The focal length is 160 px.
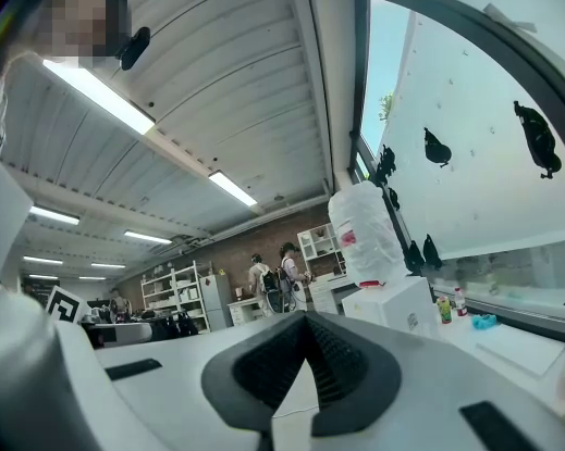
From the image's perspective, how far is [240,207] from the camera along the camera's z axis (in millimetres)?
4058

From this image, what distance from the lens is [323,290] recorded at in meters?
3.066

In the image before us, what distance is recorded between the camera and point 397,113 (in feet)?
3.110

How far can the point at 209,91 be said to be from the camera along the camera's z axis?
1.444 metres

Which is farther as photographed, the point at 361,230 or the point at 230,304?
the point at 230,304

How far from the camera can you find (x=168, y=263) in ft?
16.122

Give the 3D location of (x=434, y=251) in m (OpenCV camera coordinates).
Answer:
(1.254, 0.210, 1.008)

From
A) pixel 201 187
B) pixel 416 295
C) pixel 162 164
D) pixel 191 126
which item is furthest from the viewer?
pixel 201 187

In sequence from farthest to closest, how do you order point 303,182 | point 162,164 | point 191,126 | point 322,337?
point 303,182 > point 162,164 > point 191,126 > point 322,337

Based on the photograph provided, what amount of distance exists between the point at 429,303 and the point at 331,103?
2.016 m

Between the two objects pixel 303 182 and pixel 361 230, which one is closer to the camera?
pixel 361 230

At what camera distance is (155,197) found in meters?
2.816

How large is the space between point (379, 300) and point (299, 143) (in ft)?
8.635

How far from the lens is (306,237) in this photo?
3.858 m

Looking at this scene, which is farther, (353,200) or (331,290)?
(331,290)

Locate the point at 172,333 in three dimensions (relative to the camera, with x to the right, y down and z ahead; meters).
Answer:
(-1.154, 1.067, 1.356)

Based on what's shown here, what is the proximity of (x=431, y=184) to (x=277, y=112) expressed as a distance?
193.4 centimetres

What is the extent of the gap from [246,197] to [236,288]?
2595mm

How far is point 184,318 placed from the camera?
1.526m

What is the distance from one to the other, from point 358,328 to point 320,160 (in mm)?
3373

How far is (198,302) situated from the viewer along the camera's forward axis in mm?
4057

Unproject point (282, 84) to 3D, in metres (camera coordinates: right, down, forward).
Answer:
(-0.049, -1.602, 1.550)

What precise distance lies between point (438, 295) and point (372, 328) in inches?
70.93
